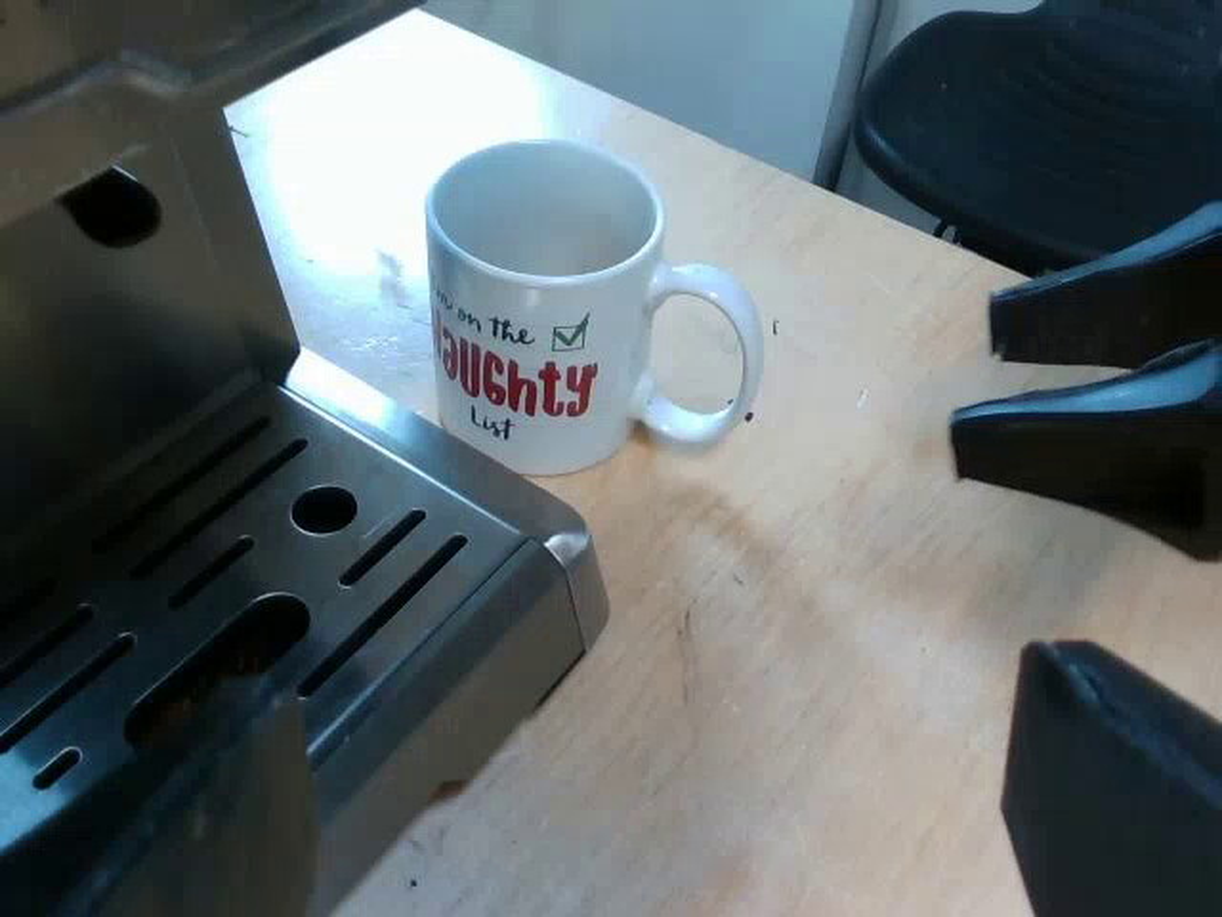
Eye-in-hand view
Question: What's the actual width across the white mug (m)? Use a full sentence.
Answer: Side to side, the width of the white mug is about 0.108 m.

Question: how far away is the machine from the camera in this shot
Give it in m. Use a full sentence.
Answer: The camera sees the machine at a depth of 0.328 m.

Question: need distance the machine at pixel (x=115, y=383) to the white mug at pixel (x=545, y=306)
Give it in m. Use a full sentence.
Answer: distance from the machine to the white mug is roughly 0.128 m

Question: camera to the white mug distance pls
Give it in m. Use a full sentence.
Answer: Relative to the camera, the white mug sits at a depth of 0.369 m.

